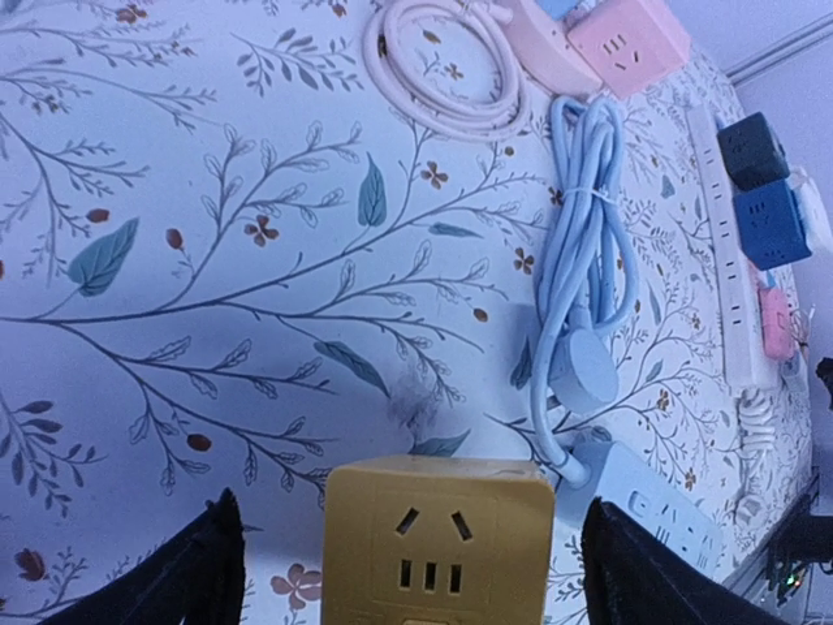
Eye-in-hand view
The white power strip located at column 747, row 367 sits 34.6 cm from the gripper's fingertips.
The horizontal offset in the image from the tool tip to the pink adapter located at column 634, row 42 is 13.7 cm right.
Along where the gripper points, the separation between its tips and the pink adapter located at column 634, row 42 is 20.7 cm.
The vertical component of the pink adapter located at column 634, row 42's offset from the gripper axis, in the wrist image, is 14.1 cm up.
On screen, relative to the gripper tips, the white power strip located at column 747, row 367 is higher.
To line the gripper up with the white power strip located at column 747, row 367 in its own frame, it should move 27.9 cm right and 8.7 cm down.
